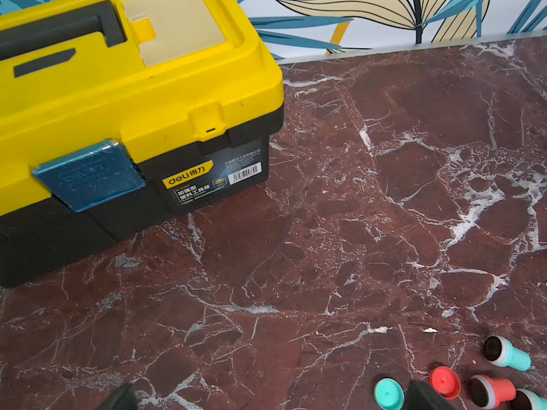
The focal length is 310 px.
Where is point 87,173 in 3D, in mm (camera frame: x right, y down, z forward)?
(-149, -23, 246)

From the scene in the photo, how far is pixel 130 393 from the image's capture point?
8.9 cm

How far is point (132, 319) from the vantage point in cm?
32.8

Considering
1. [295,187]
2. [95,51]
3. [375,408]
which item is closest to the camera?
[95,51]

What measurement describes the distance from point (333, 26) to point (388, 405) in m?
0.508

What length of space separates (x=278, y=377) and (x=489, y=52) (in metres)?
0.575

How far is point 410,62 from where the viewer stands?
51.2cm

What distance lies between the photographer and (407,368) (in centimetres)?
30.2

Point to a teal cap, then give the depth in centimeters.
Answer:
(388, 394), 28.9 centimeters

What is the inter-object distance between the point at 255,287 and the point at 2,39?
31.4cm

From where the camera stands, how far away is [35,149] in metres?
0.226

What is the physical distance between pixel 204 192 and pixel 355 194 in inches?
7.52

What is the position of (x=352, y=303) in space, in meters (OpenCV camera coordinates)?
(0.087, 0.102, 0.333)

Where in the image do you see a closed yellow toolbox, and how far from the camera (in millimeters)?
(48,105), 228 millimeters

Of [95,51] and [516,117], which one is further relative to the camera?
[516,117]

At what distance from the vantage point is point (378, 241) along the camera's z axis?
14.43 inches

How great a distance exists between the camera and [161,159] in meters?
0.273

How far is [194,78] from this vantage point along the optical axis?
24.4 centimetres

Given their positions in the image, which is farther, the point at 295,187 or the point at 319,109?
the point at 319,109
